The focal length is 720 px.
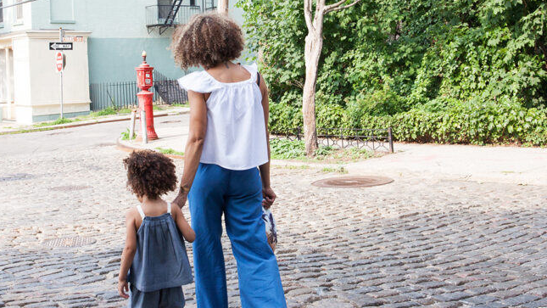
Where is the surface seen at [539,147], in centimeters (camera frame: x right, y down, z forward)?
(472, -13, 1312)

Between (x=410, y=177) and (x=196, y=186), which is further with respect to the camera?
(x=410, y=177)

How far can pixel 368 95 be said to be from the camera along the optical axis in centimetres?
1566

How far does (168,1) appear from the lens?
33503mm

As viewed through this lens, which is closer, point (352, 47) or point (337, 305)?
point (337, 305)

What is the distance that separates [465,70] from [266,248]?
11805 mm

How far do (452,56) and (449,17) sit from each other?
98 centimetres

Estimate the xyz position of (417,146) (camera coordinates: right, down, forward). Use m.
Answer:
(2.78, -0.16, 14.14)

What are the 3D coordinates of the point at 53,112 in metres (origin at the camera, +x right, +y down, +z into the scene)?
(-9.37, -1.77, 30.10)

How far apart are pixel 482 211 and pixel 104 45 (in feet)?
85.5

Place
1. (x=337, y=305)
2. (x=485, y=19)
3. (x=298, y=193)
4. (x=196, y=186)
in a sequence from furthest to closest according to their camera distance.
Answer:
(x=485, y=19) → (x=298, y=193) → (x=337, y=305) → (x=196, y=186)

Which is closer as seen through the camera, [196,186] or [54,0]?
[196,186]

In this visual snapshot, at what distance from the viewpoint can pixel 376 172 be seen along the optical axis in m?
11.6

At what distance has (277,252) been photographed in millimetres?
6341

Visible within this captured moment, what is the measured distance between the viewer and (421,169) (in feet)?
37.0

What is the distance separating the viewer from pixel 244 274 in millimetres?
3751

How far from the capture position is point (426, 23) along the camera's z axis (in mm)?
15583

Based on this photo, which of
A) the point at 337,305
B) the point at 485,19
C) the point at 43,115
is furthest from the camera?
the point at 43,115

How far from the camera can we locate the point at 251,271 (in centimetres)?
375

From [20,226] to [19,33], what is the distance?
23964 millimetres

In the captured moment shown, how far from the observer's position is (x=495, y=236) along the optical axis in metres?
6.82

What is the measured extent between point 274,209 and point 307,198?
34.9 inches

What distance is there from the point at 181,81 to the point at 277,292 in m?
1.22
